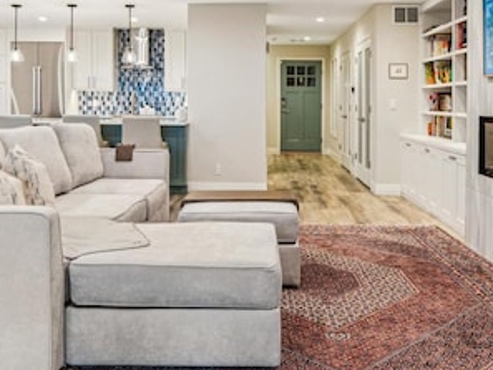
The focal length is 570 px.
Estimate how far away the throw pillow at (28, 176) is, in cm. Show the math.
Endpoints: (17, 145), (46, 206)
True size ≈ 40.4 cm
Size in pixels = √((46 − 17)² + (206 − 145)²) = 68 px
Depth = focal length × true size ÷ size in pixels = 570 × 40.4 ÷ 68 = 338.6 cm
